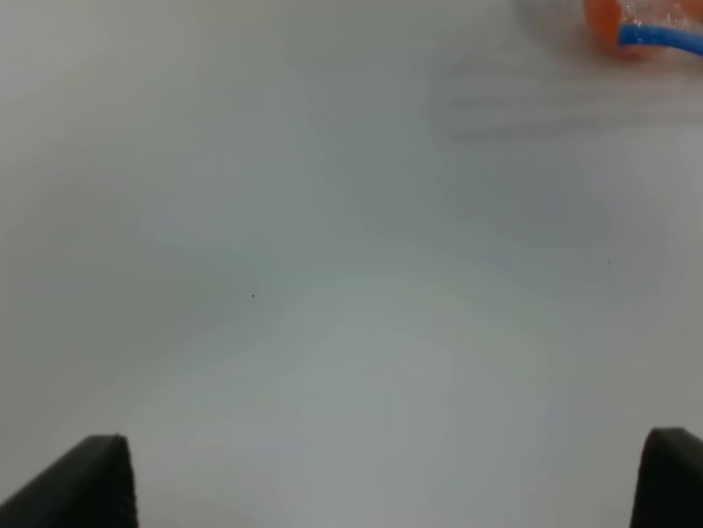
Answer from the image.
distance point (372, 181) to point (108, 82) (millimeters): 172
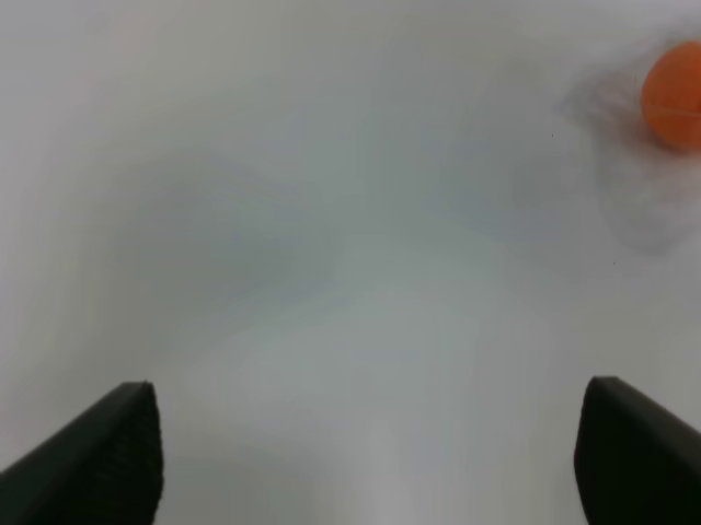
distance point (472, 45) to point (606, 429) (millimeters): 488
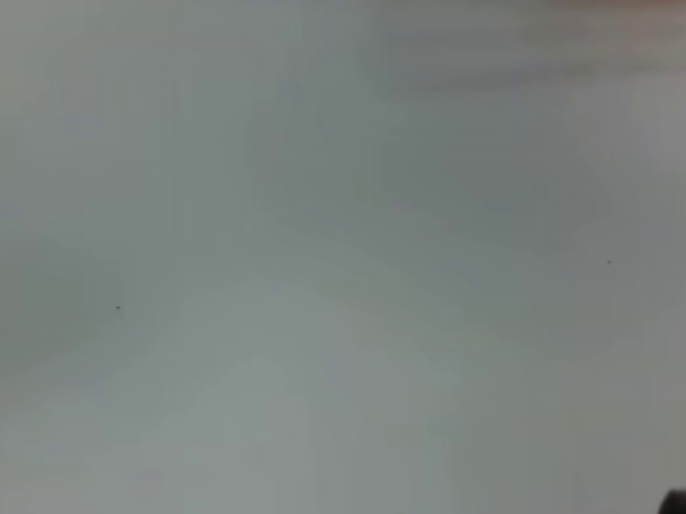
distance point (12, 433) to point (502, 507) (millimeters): 162
